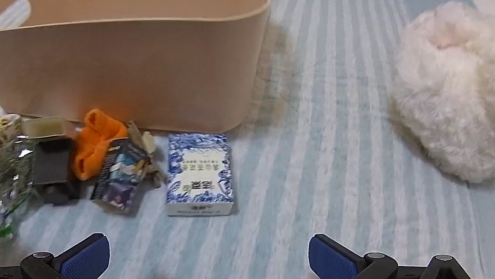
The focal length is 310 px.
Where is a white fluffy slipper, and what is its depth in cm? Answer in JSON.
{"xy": [465, 90], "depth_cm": 20.8}
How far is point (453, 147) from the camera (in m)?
0.225
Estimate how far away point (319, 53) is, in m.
0.343
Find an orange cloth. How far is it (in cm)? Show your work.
Location: (100, 130)
Edge pixels: (73, 170), (112, 117)
Apparent span = sqrt((112 - 73)^2 + (170 - 117)^2) = 66 px
Physical span ≈ 5.4 cm
Depth = focal length * physical span / apparent span = 310 * 5.4 / 66 = 25.4 cm
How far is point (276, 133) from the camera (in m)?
0.277
